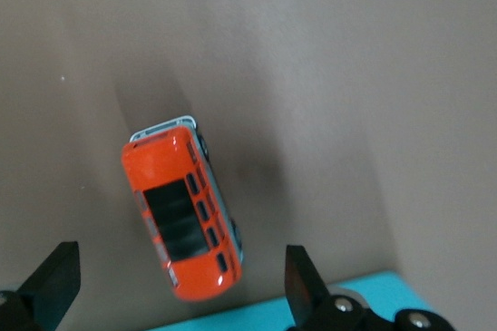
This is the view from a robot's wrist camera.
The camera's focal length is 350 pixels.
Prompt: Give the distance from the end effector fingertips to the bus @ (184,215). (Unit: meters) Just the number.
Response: 0.049

